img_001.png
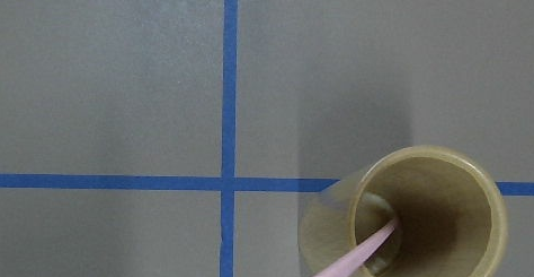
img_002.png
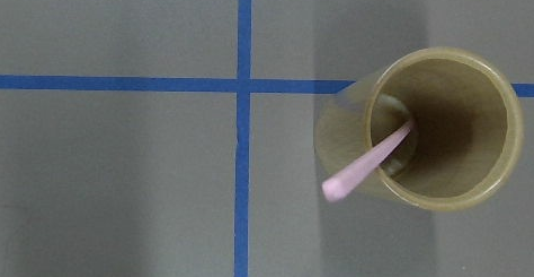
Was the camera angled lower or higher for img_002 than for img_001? lower
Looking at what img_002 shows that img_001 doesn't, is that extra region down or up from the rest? down
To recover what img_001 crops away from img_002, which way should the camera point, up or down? down
